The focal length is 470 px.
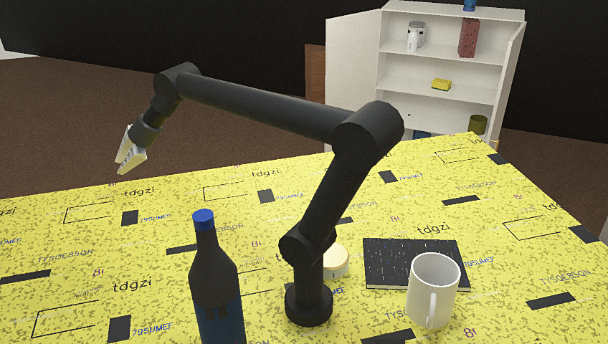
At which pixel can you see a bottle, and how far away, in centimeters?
[215, 287], 69.0 centimeters

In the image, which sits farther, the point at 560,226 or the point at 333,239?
the point at 560,226

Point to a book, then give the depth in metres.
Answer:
(398,258), 0.988 metres

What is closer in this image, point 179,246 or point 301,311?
point 301,311

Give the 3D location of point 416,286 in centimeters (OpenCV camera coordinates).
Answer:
(19.9, 20.1, 82.0)

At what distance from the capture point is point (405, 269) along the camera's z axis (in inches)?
37.78

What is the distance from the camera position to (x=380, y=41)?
2.303 metres

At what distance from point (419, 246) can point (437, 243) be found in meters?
0.041

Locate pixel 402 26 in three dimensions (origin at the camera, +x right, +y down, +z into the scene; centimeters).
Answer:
(50.6, -74.9, 239.1)

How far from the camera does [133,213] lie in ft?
3.778

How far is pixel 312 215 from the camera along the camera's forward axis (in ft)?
2.373

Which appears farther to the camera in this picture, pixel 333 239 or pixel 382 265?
pixel 382 265

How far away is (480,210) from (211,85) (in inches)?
28.00

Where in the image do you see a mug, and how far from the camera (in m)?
(431, 294), 0.800 m

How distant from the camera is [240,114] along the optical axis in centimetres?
79.6

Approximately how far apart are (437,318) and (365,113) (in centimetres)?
44.4

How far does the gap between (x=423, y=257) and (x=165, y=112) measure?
601 millimetres

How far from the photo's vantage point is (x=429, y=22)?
2333mm

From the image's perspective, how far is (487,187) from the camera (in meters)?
1.220

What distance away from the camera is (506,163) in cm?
131.7
